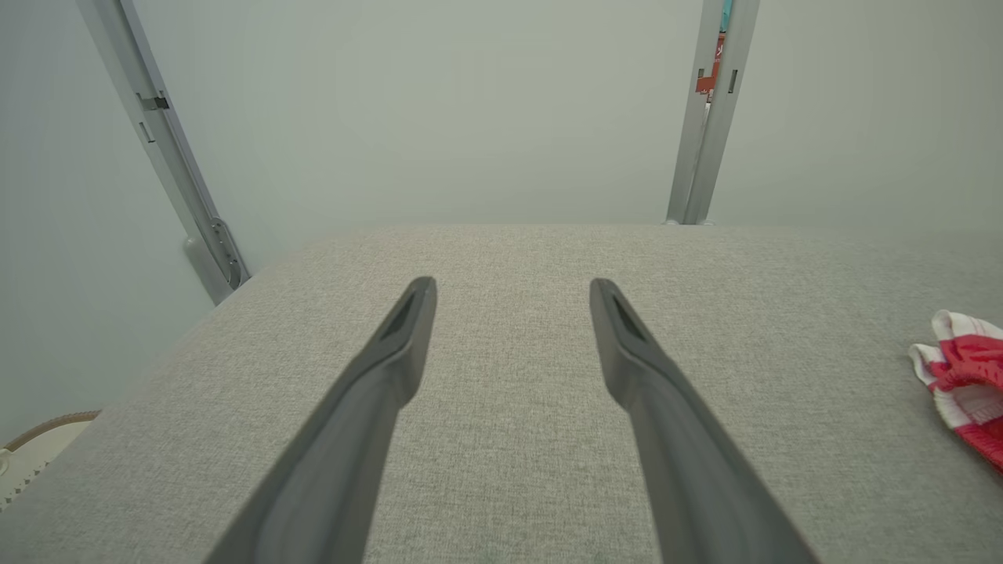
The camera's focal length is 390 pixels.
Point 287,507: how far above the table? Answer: 0.140 meters
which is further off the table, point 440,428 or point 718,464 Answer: point 718,464
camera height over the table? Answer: 0.194 meters
